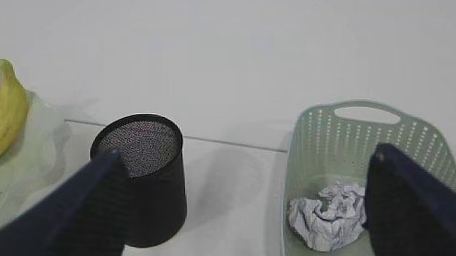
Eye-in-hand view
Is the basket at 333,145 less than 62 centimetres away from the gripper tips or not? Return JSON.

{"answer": true}

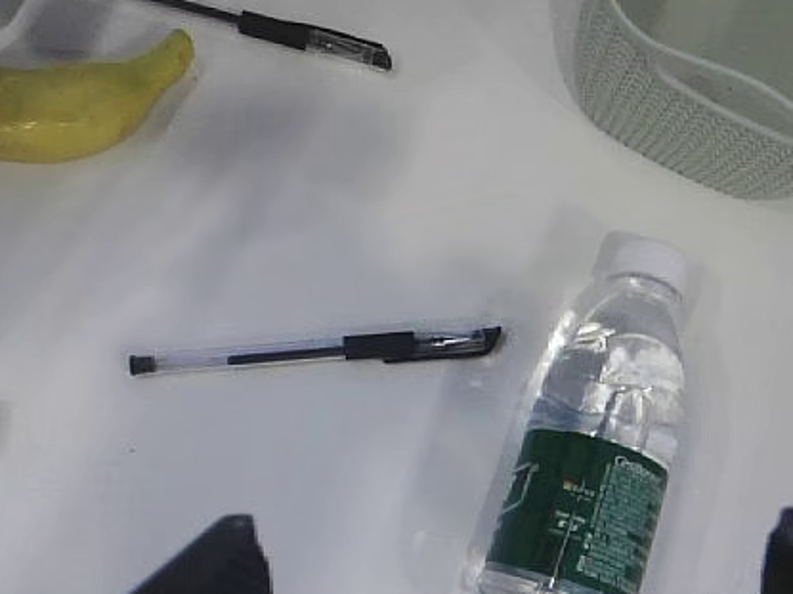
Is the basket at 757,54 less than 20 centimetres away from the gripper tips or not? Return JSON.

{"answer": false}

